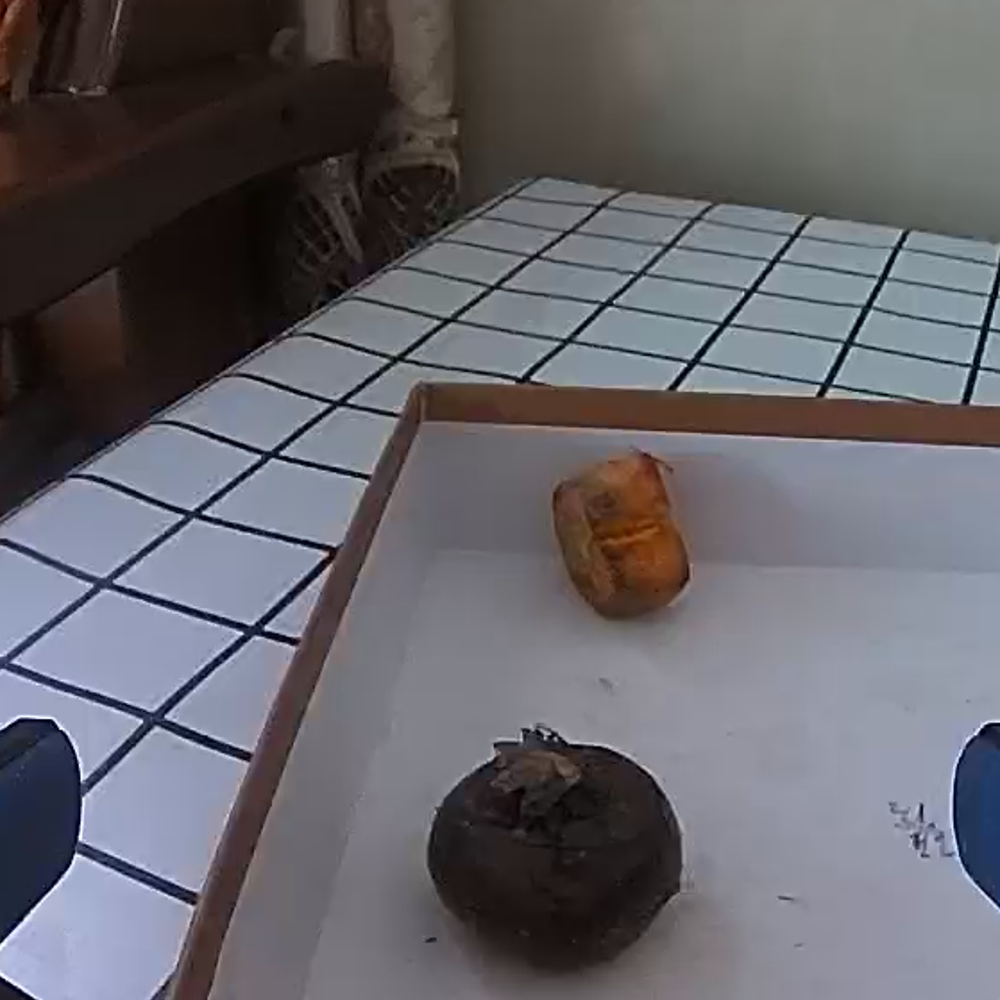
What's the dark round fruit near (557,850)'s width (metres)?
Roughly 0.039 m.
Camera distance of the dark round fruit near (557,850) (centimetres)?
21.0 cm, roughly.
